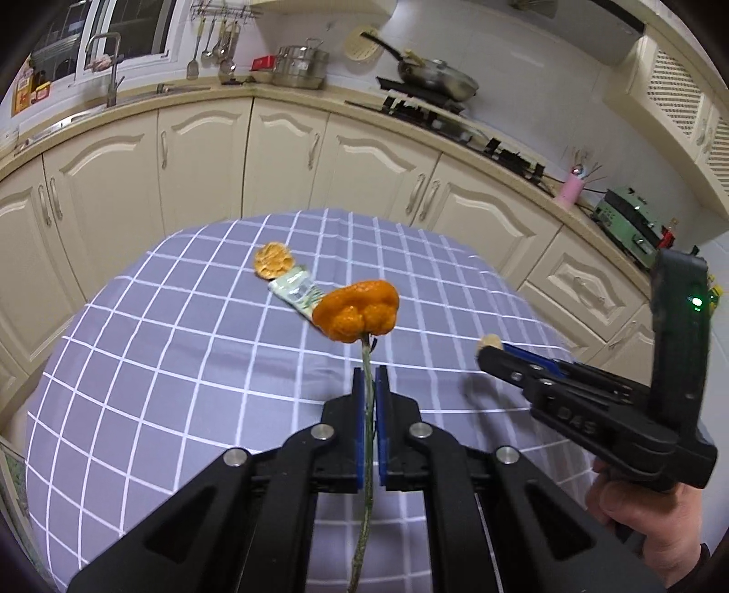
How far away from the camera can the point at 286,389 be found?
17.3cm

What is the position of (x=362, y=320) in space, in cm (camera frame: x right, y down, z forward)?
(-0.2, 0.6, 11.9)

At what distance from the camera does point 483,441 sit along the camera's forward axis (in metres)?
0.180

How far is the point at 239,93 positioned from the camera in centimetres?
78.2

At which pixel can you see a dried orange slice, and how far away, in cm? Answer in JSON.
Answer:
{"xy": [272, 260], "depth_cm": 24.1}

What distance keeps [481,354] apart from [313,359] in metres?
0.117

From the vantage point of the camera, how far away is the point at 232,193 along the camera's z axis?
1.107 m

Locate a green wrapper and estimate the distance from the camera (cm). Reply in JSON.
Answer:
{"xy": [294, 290], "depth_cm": 23.1}

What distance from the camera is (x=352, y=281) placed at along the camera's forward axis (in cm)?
26.5

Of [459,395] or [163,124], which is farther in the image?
[163,124]

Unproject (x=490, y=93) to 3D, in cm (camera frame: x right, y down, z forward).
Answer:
(55.2, -94.2, 89.6)

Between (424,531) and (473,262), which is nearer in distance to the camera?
(424,531)

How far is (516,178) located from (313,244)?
653 mm

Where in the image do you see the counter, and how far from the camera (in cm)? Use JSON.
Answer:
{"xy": [205, 97], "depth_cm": 67.0}

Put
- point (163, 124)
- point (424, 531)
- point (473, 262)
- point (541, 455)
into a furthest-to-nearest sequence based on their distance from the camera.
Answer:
point (163, 124), point (473, 262), point (541, 455), point (424, 531)

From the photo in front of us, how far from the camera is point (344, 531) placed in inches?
4.68

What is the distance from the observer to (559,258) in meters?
0.678

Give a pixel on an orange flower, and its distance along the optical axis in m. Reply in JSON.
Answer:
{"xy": [358, 310], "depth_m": 0.119}

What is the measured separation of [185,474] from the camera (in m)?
0.113

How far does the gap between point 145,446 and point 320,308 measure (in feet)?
0.461

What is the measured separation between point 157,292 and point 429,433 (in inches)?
9.15
